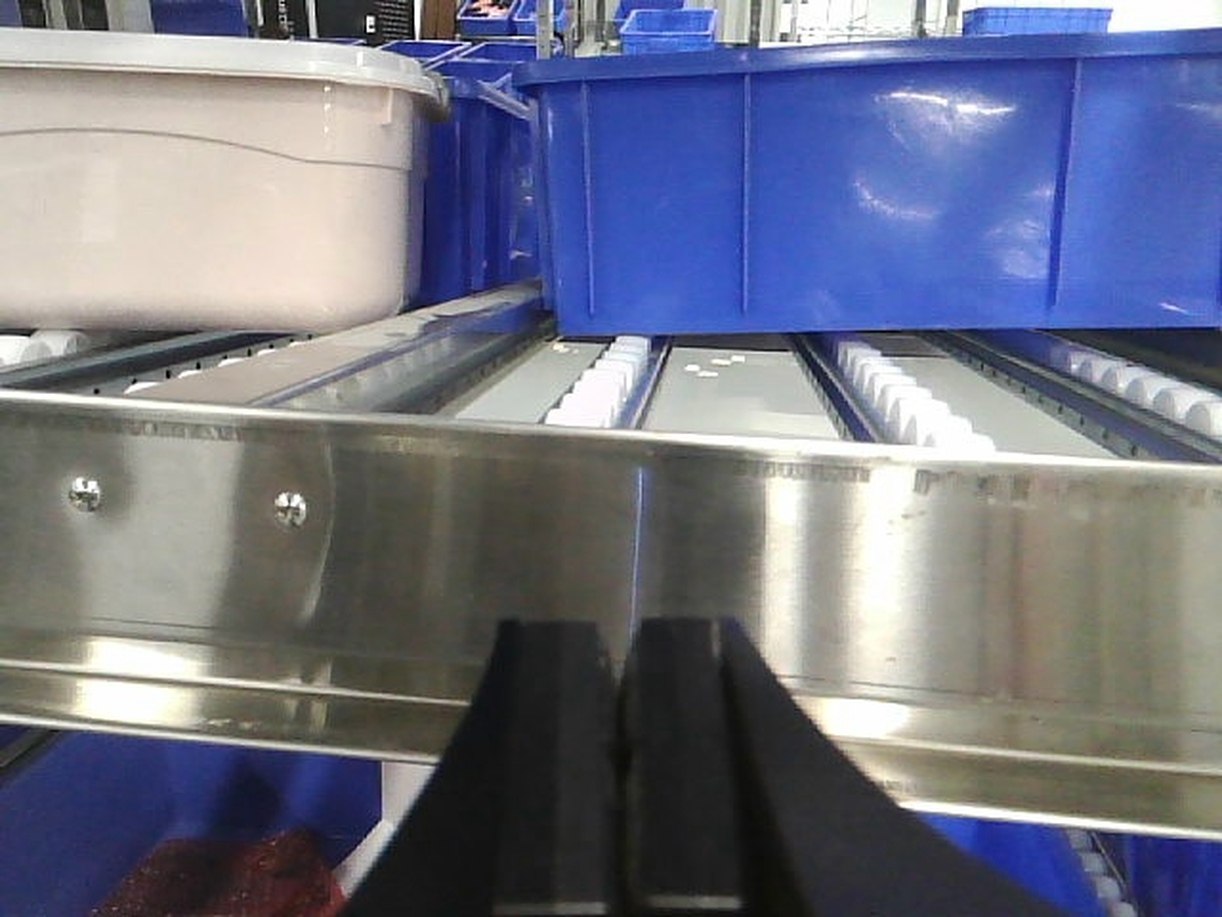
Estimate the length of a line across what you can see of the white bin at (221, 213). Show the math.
True size ≈ 14.8 cm
Edges: (221, 327), (223, 38)
Size in the image = √((223 - 221)² + (327 - 38)²) = 289 px
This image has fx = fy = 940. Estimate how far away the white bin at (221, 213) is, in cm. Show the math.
Depth = focal length · true size / size in the image = 940 · 14.8 / 289 = 48.1 cm
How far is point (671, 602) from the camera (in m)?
0.233
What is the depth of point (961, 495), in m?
0.224
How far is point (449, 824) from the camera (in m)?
0.077
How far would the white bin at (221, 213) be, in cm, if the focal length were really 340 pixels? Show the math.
Depth = focal length · true size / size in the image = 340 · 14.8 / 289 = 17.4 cm
